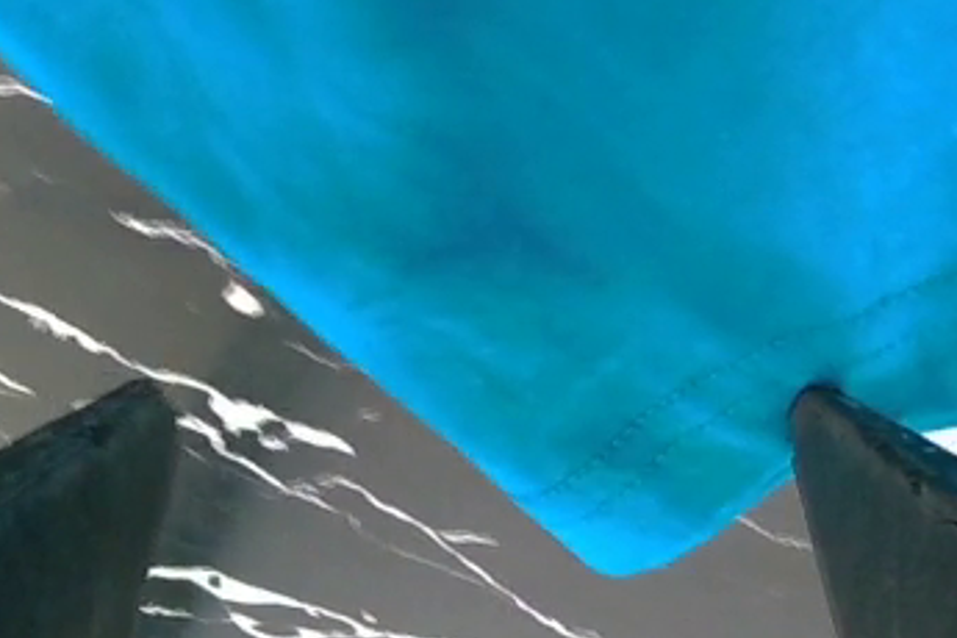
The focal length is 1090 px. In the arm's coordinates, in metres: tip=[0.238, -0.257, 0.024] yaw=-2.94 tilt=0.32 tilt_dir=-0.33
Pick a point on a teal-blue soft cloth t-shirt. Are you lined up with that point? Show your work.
Teal-blue soft cloth t-shirt: at (672, 12)
Spot straight below the gripper: (487, 412)
Error right in the image ≈ 0.018 m
Error up in the image ≈ 0.062 m
Image right, in the arm's axes = (cos(yaw), sin(yaw)) = (cos(-2.94), sin(-2.94)) = (-0.980, -0.200)
Image up, in the arm's axes = (-sin(yaw), cos(yaw)) = (0.200, -0.980)
Move = error right · image right + error up · image up = 0.018 · (-0.980, -0.200) + 0.062 · (0.200, -0.980) = (-0.005, -0.064) m
Goal = tip + move = (0.238, -0.257) + (-0.005, -0.064) = (0.233, -0.321) m
Length of the move = √((-0.005)² + (-0.064)²) = 0.064 m
Lined up (within 0.02 m)? 0.064 ≥ 0.02, so no
